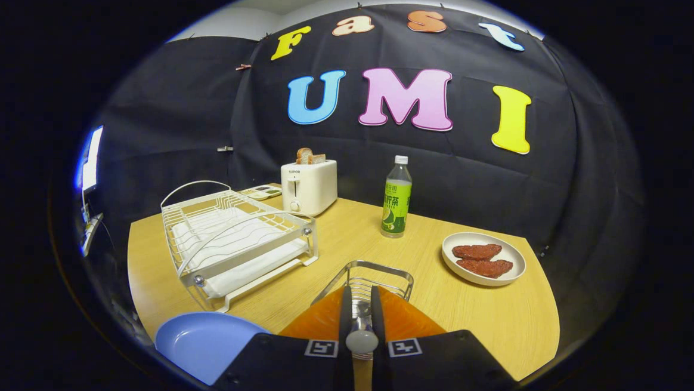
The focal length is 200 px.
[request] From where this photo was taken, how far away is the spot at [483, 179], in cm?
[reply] 53.6 cm
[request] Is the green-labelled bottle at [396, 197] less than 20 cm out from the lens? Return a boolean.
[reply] false
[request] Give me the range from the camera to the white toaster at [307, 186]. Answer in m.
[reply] 0.497 m
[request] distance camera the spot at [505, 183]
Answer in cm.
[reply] 50.0 cm
